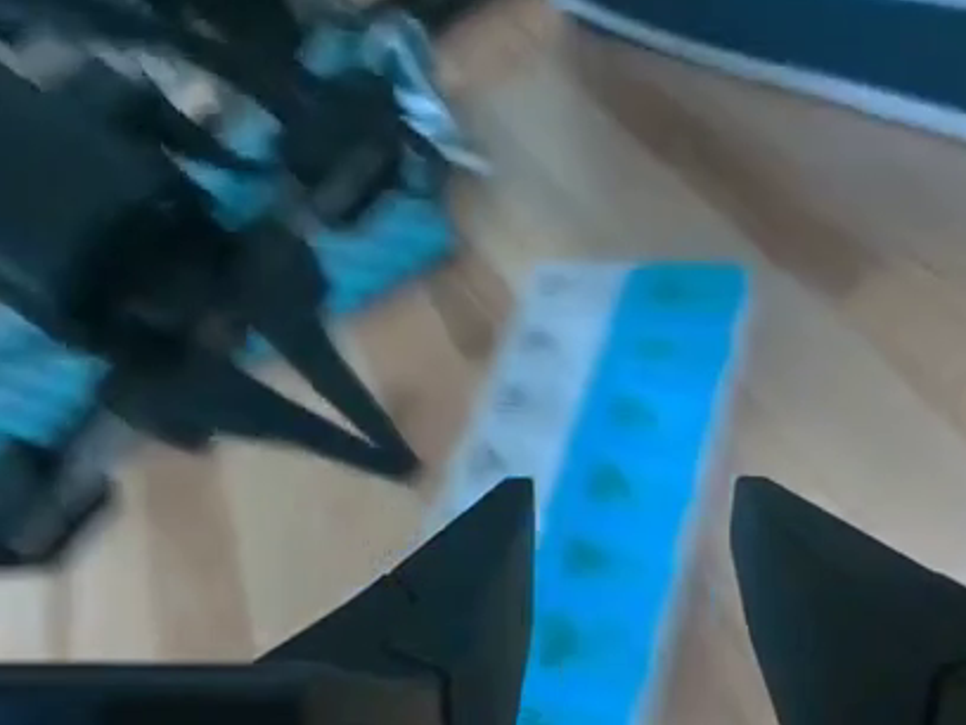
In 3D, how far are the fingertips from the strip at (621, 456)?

150 millimetres.

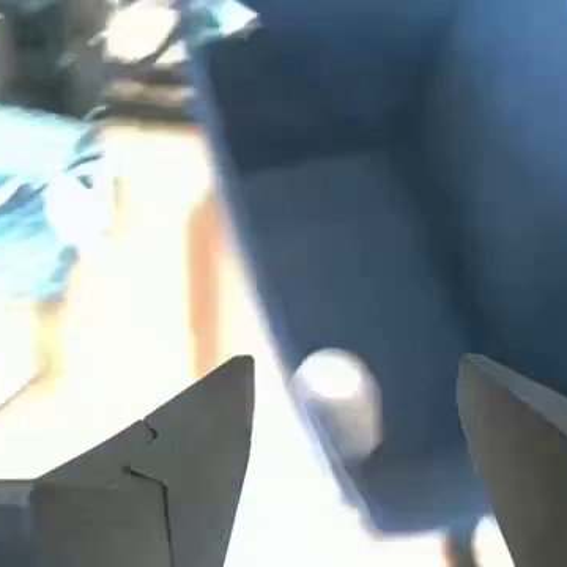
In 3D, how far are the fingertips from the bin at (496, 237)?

381 millimetres.

